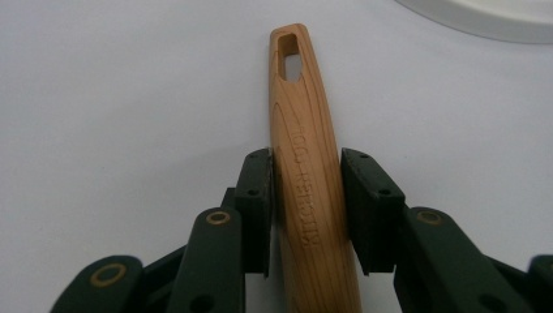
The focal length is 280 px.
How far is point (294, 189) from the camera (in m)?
0.087
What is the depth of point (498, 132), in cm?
11.8
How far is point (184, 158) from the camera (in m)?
0.114
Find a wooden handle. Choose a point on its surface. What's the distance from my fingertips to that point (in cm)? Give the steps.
Where the fingertips would meet: pixel (300, 175), depth ≈ 11.4 cm
Wooden handle: pixel (311, 170), depth ≈ 8.7 cm
Forward = object depth − fingertip depth = 8.7 − 11.4 = -2.7 cm
Right of the fingertips ≈ 0.1 cm
Down from the fingertips ≈ -0.3 cm
Straight-line distance = √(forward² + right² + down²) = √((-2.7)² + 0.1² + (-0.3)²) = 2.7 cm
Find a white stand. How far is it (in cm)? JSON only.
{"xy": [481, 16], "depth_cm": 12.1}
